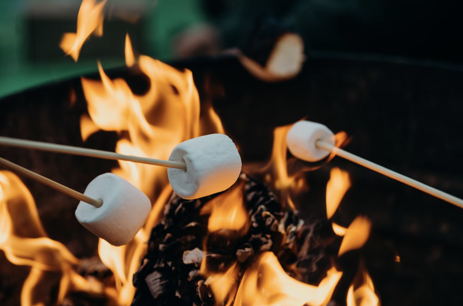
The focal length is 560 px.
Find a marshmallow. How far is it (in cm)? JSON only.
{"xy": [114, 209], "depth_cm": 23.9}
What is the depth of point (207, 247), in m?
0.270
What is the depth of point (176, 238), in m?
0.271
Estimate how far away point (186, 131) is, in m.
0.339
